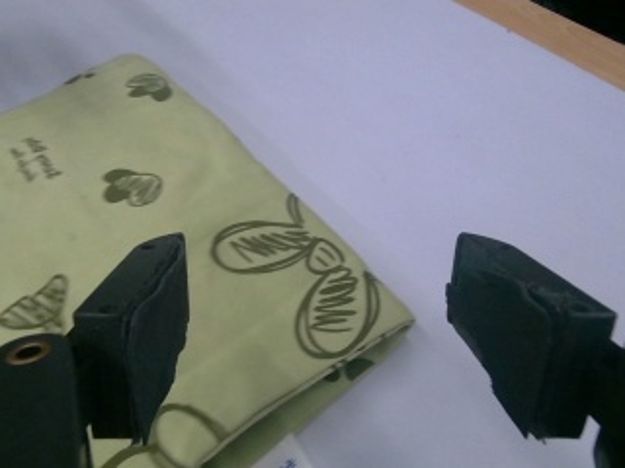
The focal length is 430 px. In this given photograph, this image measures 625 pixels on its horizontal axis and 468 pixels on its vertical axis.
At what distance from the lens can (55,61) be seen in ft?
0.97

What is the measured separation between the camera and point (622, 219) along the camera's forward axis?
0.24 meters

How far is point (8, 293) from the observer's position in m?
0.18

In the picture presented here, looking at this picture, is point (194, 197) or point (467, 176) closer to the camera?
point (194, 197)

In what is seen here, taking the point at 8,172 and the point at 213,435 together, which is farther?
the point at 8,172

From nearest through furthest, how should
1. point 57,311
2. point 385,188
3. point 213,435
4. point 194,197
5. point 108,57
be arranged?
1. point 213,435
2. point 57,311
3. point 194,197
4. point 385,188
5. point 108,57

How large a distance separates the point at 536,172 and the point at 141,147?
23.3 centimetres

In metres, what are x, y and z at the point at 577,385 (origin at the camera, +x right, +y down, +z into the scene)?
(0.043, 0.025, 0.073)

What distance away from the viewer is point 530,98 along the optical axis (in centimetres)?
30.1

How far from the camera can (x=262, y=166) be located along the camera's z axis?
0.754 ft

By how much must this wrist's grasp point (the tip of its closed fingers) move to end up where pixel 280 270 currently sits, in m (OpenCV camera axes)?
(-0.015, 0.009, 0.074)

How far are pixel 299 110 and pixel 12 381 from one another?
9.61 inches

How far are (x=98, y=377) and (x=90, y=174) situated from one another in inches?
7.71

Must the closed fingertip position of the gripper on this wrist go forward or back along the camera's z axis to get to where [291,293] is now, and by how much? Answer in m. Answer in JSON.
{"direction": "forward", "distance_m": 0.069}

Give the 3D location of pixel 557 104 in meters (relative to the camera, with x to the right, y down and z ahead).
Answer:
(0.167, -0.089, 0.301)

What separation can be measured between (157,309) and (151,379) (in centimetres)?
1.2

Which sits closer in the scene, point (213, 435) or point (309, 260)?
point (213, 435)

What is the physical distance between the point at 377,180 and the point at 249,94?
0.350 ft

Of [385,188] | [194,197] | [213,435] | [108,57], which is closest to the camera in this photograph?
[213,435]

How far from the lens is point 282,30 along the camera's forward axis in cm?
33.0

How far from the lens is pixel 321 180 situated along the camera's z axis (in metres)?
0.24

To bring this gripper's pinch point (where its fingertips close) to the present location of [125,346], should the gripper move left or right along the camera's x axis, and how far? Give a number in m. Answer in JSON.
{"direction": "left", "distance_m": 0.030}

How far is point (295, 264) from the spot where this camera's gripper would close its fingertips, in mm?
77

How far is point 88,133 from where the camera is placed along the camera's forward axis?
0.812 feet

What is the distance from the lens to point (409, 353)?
19.0 centimetres

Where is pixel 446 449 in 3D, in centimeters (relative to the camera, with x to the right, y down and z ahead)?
(5.2, 8.5, 17.0)

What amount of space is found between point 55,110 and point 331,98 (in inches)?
7.04
